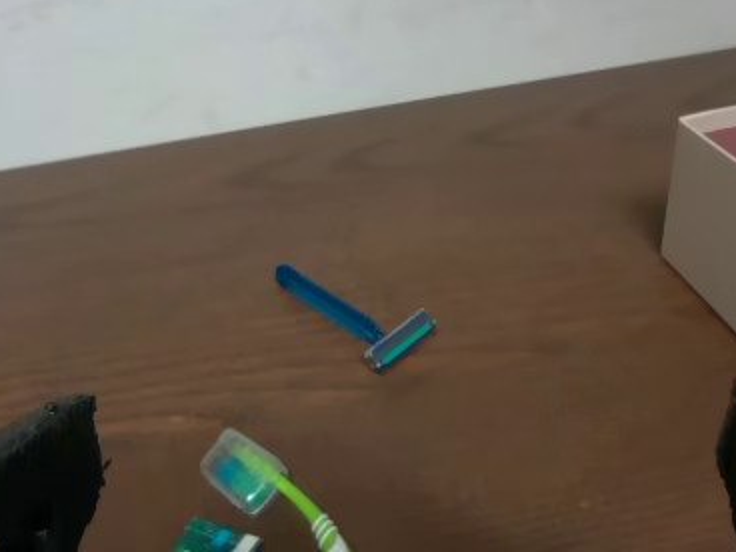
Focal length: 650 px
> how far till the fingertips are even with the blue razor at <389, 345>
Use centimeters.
Approximately 19.6 centimeters.
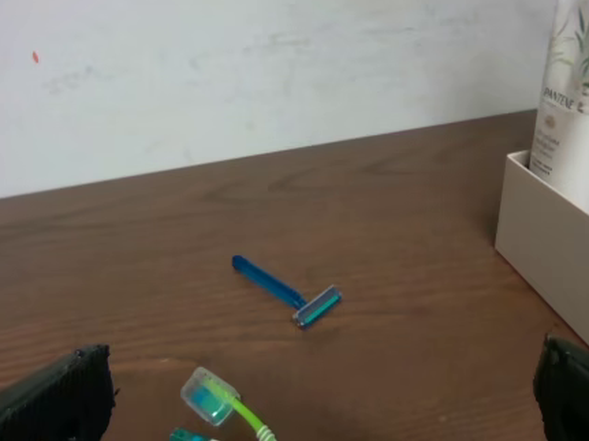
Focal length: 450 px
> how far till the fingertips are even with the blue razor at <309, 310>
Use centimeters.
Approximately 19.7 centimeters.
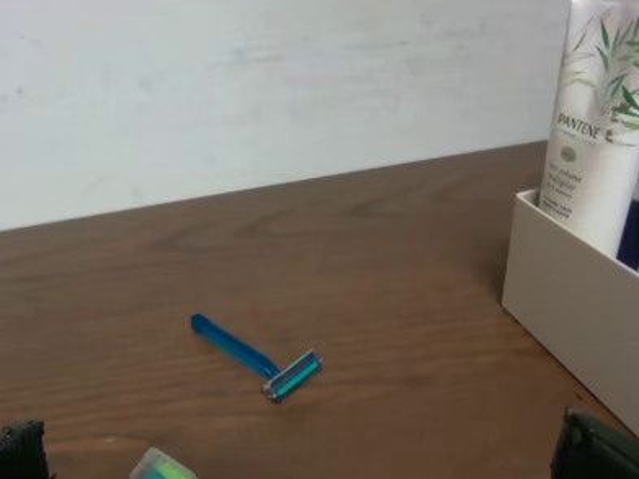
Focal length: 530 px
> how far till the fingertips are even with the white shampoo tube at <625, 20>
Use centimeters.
Approximately 21.5 centimeters.
